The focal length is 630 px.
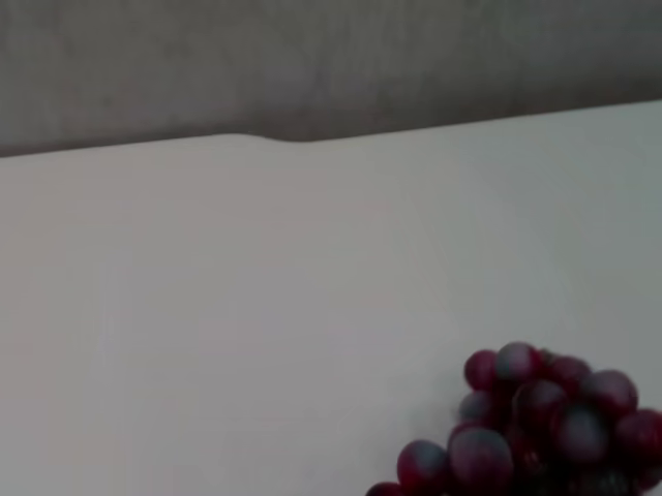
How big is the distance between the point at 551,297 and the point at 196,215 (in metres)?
0.217

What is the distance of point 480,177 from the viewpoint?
1.423ft

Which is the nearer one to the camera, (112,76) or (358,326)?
(358,326)

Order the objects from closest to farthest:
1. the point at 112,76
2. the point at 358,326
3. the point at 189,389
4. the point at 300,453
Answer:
1. the point at 300,453
2. the point at 189,389
3. the point at 358,326
4. the point at 112,76

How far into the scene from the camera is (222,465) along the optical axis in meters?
0.267

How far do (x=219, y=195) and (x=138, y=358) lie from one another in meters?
0.137

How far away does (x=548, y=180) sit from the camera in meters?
0.434

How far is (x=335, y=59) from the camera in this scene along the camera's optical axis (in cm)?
46.0

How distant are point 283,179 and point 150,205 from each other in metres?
0.089

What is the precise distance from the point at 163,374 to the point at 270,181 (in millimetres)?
166

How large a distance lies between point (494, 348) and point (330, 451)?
0.336ft

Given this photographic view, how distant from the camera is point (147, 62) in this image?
1.415 feet

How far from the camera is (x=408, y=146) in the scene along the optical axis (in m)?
0.456

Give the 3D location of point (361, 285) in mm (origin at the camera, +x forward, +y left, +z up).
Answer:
(353, -21, -20)

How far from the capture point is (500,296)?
0.350m

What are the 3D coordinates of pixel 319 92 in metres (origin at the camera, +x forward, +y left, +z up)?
(0.474, 0.004, 0.119)

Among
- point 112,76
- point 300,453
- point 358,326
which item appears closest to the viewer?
point 300,453

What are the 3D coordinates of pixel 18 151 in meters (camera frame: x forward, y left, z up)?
(0.455, 0.218, 0.071)

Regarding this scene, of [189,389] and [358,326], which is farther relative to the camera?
[358,326]

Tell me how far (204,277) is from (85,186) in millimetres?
124

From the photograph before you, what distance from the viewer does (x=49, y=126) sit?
44.7cm

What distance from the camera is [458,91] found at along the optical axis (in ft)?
1.636

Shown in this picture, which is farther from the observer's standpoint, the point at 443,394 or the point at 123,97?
the point at 123,97
